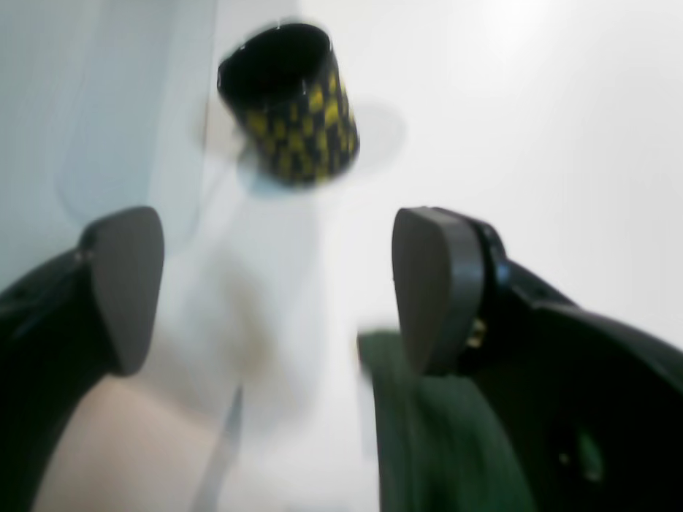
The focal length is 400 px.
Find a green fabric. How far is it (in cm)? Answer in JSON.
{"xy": [448, 465], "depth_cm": 20.6}
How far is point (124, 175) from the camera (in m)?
0.38
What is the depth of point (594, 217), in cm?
22.3
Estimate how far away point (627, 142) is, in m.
0.23
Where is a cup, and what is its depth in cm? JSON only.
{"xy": [302, 107], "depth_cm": 23.9}
